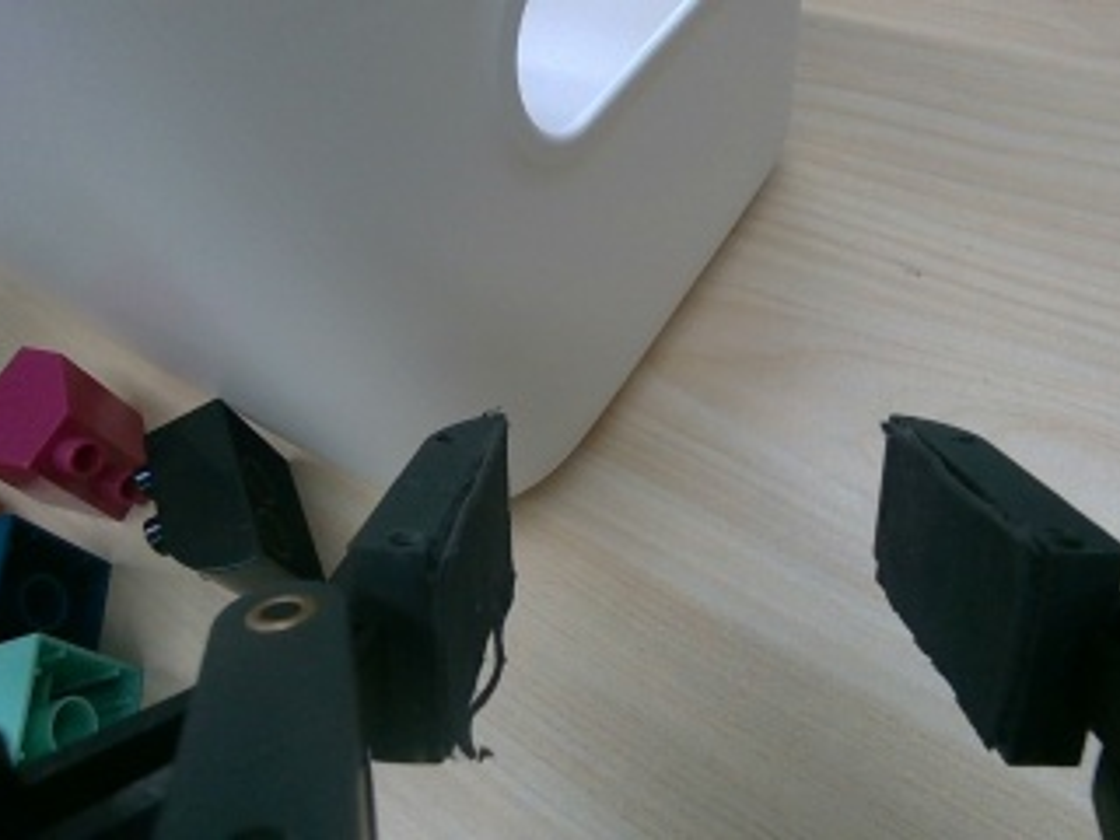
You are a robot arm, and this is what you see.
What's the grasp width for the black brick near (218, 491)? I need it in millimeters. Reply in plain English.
The span of the black brick near (218, 491) from edge to edge is 34 millimeters.
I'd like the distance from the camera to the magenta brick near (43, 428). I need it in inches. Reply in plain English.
Measured from the camera, the magenta brick near (43, 428) is 7.1 inches away.
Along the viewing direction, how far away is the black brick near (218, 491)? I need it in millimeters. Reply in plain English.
The black brick near (218, 491) sits 164 millimeters from the camera.
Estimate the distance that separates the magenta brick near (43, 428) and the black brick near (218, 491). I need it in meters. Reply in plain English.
Taking depth into account, the magenta brick near (43, 428) and the black brick near (218, 491) are 0.057 meters apart.
